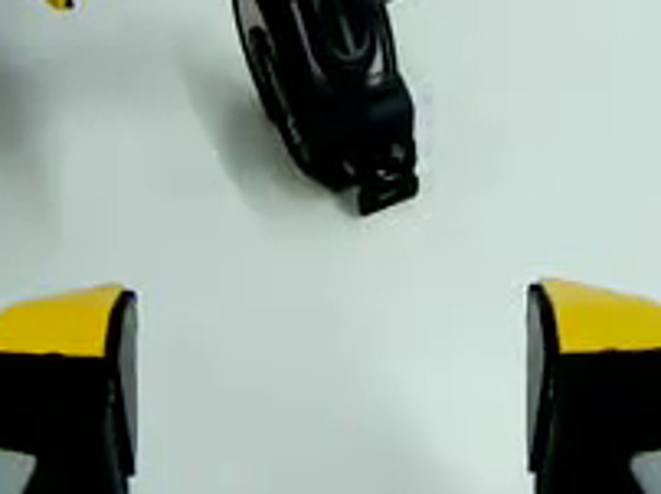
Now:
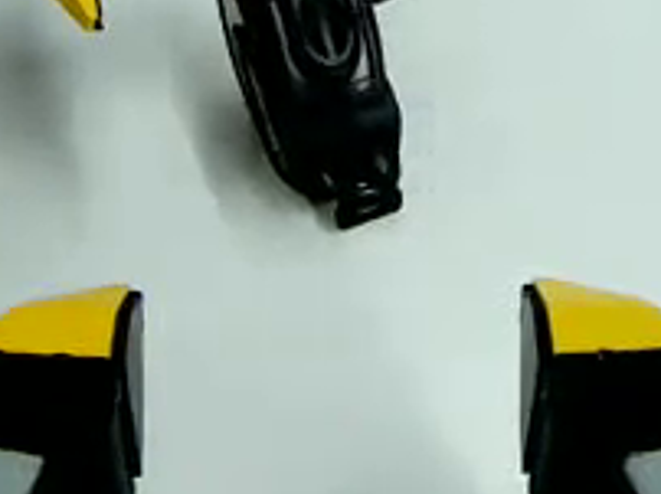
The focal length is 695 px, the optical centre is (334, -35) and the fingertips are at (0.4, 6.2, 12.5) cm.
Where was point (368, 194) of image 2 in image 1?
[387, 180]
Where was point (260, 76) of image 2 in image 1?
[279, 74]
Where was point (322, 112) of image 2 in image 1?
[338, 106]
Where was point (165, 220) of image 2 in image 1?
[183, 217]
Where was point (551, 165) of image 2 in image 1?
[551, 152]
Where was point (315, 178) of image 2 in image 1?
[336, 167]
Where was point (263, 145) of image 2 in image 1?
[283, 139]
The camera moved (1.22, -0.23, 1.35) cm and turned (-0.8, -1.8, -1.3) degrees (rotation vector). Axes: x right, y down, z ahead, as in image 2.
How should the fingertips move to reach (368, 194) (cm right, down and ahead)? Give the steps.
Same point in image 1: (387, 180)
Lens distortion: small
Without the rotation = (387, 180) rotated by (0.8, 1.8, 1.3) degrees = (404, 171)
Parallax in x = 404 - 368 = 36 px
Pixels from centre = 404 - 334 = 70 px
Depth = (focal length * move right - pixels from centre * move ahead) / parallax = (695 * 1.22 - 70 * 1.35) / 36 = (847.9 - 94.5) / 36 = 753.4 / 36 = 20.9 cm
Right of the camera: about 1.0 cm
Down from the camera: about 7.2 cm
Offset = (right, down, depth) - fingertips = (1.0, 7.2, 20.9) - (0.4, 6.2, 12.5) = (0.6, 1.0, 8.4) cm
Between the fingers? no
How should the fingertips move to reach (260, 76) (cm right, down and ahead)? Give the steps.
Same point in image 1: (279, 74)
Lens distortion: small
Without the rotation = (279, 74) rotated by (0.8, 1.8, 1.3) degrees = (299, 63)
Parallax in x = 299 - 260 = 39 px
Pixels from centre = 299 - 334 = -35 px
Depth = (focal length * move right - pixels from centre * move ahead) / parallax = (695 * 1.22 - (-35) * 1.35) / 39 = (847.9 - (-47.25)) / 39 = 895.15 / 39 = 23.0 cm
Right of the camera = (x - centre x) * depth / focal length = (260 - 334) * 23.0 / 695 = -2.4 cm
Down from the camera = (y - centre y) * depth / focal length = (76 - (-35)) * 23.0 / 695 = 3.7 cm
Offset = (right, down, depth) - fingertips = (-2.4, 3.7, 23.0) - (0.4, 6.2, 12.5) = (-2.8, -2.5, 10.5) cm
Between the fingers? no
